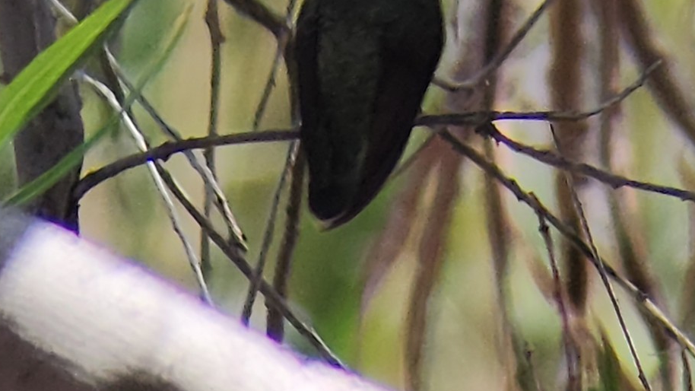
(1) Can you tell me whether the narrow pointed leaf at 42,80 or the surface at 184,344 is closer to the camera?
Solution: Of the narrow pointed leaf at 42,80 and the surface at 184,344, the shallower in depth is the surface at 184,344.
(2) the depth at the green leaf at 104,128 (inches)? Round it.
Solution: The range from the camera to the green leaf at 104,128 is 11 in.
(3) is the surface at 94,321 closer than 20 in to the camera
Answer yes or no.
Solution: Yes
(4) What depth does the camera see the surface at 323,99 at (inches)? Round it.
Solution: Seen from the camera, the surface at 323,99 lies at a depth of 16 in.
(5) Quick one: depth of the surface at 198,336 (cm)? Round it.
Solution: The estimated depth of the surface at 198,336 from the camera is 23 cm.
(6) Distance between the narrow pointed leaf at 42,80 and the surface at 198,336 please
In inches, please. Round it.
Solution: The actual distance between the narrow pointed leaf at 42,80 and the surface at 198,336 is close to 3 in.
